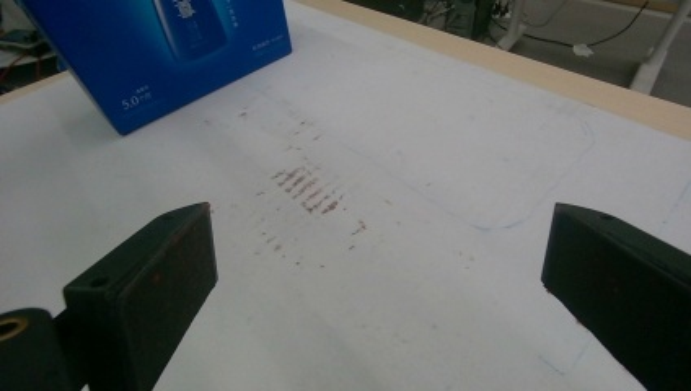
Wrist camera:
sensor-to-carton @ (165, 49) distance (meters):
0.405
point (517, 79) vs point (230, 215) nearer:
point (230, 215)
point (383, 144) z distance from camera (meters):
0.392
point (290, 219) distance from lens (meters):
0.341
